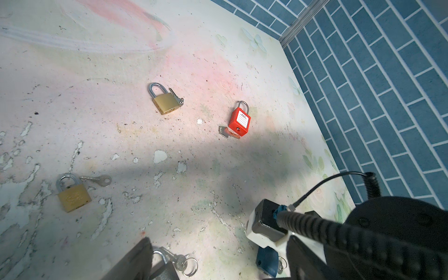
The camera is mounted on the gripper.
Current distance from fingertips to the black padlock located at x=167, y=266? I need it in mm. 125 mm, roughly.
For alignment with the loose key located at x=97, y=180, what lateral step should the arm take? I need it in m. Maybe 0.136 m left.
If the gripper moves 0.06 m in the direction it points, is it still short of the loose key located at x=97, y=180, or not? yes
